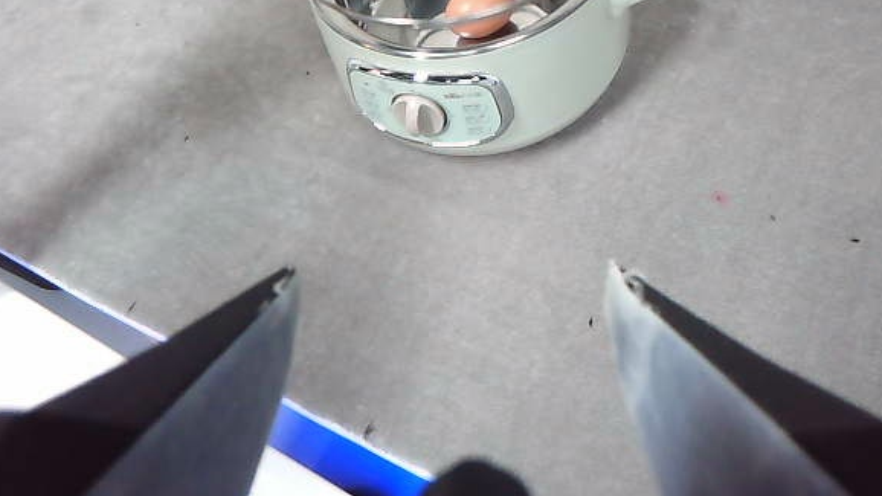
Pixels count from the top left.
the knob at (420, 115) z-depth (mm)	474
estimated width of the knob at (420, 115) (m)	0.039
